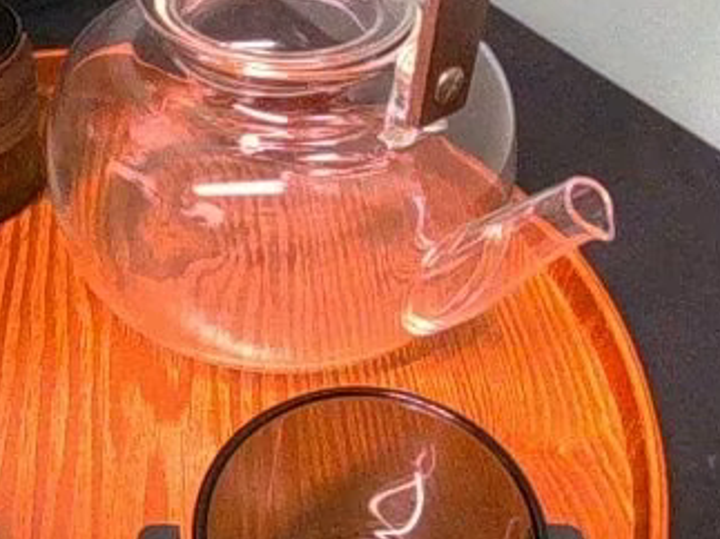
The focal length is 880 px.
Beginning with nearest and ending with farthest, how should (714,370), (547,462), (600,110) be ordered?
1. (547,462)
2. (714,370)
3. (600,110)

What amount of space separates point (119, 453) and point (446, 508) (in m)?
0.10

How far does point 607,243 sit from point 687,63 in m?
0.11

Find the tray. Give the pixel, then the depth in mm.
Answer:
[59,413], 247 mm

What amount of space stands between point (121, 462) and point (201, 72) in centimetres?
10.7

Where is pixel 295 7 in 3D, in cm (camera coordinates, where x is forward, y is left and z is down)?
(23.1, 1.7, -6.9)

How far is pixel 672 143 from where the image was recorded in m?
0.38

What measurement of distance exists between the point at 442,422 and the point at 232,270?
0.08 meters

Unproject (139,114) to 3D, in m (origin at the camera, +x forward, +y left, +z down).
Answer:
(0.235, 0.059, -0.042)

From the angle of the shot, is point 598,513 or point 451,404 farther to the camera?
point 451,404

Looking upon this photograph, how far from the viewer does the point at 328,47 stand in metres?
0.23

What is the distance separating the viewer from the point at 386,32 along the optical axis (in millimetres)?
232

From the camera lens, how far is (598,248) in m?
0.33

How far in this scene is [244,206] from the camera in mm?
226

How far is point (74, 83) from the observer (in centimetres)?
25.4

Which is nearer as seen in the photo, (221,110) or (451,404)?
(221,110)

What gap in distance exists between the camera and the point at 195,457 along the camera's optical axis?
0.24 m

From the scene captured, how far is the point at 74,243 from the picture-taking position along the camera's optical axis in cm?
26.1
